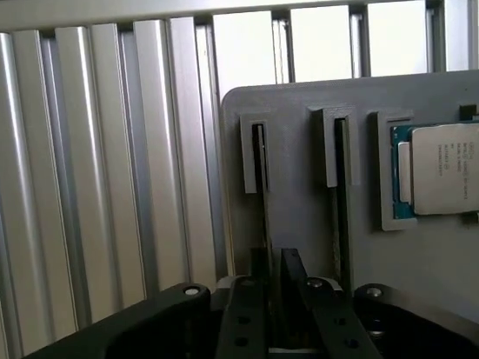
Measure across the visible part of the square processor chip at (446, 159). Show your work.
Physical size ≈ 4.3 cm
Endpoints: (444, 124), (451, 213)
Size in pixels = √((451 − 444)² + (213 − 124)²) = 89 px
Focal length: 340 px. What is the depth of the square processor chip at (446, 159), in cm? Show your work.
Depth = focal length × physical size ÷ size in pixels = 340 × 4.3 ÷ 89 = 16.4 cm
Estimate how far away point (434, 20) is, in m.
0.18
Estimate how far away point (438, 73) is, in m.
0.17
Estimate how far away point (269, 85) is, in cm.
17.2
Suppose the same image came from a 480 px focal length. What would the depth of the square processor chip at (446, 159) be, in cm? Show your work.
Depth = focal length × physical size ÷ size in pixels = 480 × 4.3 ÷ 89 = 23.2 cm
